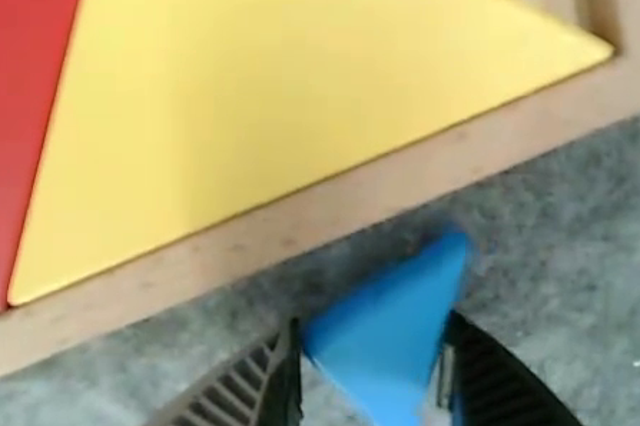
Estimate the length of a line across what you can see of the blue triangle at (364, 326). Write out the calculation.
True size ≈ 2.2 cm
Edges: (320, 314), (439, 347)
Apparent size = √((439 − 320)² + (347 − 314)²) = 123 px
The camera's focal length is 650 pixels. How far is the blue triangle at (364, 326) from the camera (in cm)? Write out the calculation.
Depth = focal length × true size ÷ apparent size = 650 × 2.2 ÷ 123 = 11.6 cm
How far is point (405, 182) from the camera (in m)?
0.106
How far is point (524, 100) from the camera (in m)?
0.103
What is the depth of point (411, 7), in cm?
9.4
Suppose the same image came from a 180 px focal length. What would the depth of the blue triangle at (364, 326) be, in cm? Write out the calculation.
Depth = focal length × true size ÷ apparent size = 180 × 2.2 ÷ 123 = 3.2 cm
